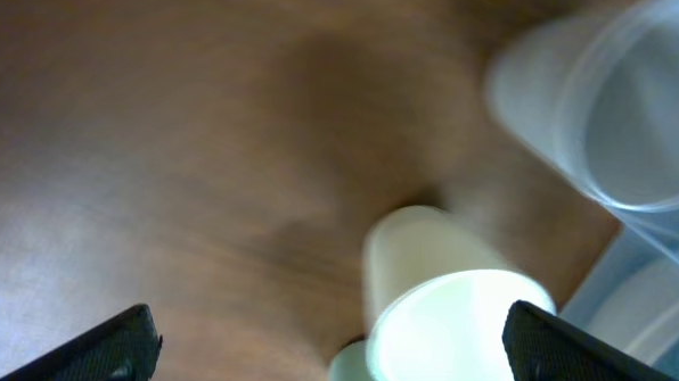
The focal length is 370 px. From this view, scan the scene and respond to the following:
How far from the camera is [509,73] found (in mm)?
179

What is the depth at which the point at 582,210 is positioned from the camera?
239mm

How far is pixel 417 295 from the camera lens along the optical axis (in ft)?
0.48

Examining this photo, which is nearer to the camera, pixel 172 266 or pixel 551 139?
pixel 551 139

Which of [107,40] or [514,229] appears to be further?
[514,229]

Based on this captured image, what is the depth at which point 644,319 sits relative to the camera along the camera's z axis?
0.21 metres

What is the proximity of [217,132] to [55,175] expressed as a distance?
9.4 cm

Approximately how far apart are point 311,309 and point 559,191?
17.7 cm

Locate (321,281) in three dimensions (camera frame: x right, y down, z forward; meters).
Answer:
(-0.012, 0.060, 0.242)

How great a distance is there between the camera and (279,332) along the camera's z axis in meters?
0.26

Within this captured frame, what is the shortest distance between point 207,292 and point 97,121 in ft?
0.40

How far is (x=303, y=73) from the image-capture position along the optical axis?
0.19m

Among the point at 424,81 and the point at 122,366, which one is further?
the point at 424,81

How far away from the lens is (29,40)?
17.3 cm

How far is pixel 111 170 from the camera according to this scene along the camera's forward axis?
0.20m

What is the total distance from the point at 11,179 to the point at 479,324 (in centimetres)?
25.0

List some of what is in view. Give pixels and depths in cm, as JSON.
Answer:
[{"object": "blurred grey cup", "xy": [607, 112], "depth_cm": 18.6}, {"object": "cream cup", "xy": [432, 254], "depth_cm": 16.4}, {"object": "green cup", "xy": [351, 377], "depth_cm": 23.5}]

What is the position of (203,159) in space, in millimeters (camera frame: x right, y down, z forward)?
(-75, -17, 204)
